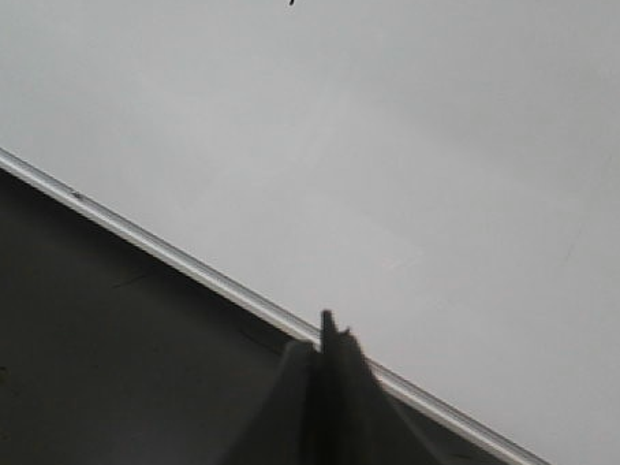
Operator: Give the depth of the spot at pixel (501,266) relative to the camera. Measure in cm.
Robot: roughly 43.4 cm
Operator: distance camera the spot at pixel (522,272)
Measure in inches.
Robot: roughly 16.9 in
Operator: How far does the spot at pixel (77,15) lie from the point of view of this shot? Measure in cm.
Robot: roughly 48.9 cm
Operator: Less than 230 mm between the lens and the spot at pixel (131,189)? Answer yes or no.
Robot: no
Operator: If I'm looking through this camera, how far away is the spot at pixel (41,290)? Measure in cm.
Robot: roughly 127.5 cm
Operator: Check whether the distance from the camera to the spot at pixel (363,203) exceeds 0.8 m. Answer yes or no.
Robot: no
